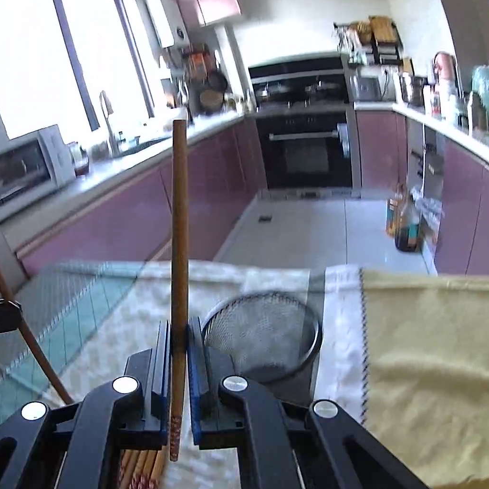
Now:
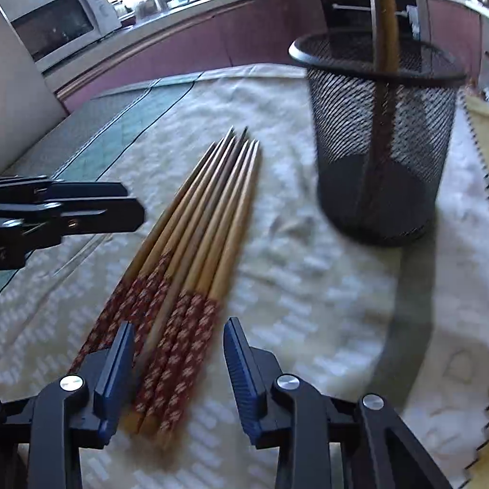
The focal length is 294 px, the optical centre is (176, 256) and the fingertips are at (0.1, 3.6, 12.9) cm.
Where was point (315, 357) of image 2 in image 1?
out of view
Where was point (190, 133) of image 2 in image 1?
[133, 339]
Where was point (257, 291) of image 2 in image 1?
[181, 473]
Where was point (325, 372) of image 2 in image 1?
out of view
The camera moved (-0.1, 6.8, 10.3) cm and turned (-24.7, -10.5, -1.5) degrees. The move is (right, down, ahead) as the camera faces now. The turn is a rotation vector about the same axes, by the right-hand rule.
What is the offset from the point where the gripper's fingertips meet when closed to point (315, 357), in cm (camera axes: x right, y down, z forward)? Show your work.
Same point in image 1: out of view, so can't triangulate
Depth ≈ 11.8 cm
Right of the camera ≈ 6.4 cm
Down from the camera ≈ 4.6 cm
Offset = (right, down, depth) - fingertips = (6.4, 4.6, 11.8) - (0.1, 3.6, 12.9) = (6.3, 1.0, -1.1) cm
Would closing now pinch that exact spot? no
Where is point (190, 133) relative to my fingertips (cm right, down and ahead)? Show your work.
Same point in image 1: (133, 339)
Lens distortion: too large to triangulate
Depth ≈ 27.9 cm
Right of the camera ≈ 1.4 cm
Down from the camera ≈ -12.4 cm
Offset = (right, down, depth) - fingertips = (1.4, -12.4, 27.9) - (0.1, 3.6, 12.9) = (1.3, -16.0, 15.0) cm
Would closing now pinch that exact spot? no
